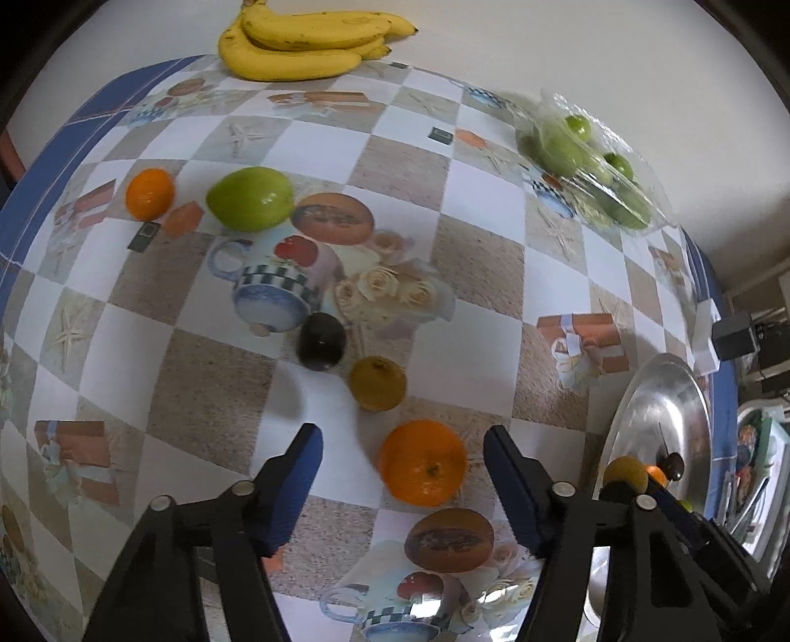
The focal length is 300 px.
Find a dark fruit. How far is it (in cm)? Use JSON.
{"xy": [321, 342], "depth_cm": 13.4}
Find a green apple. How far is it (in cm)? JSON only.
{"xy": [250, 198], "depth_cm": 13.4}
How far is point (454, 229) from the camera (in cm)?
19.2
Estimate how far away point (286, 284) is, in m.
0.158
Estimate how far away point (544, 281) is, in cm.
19.9
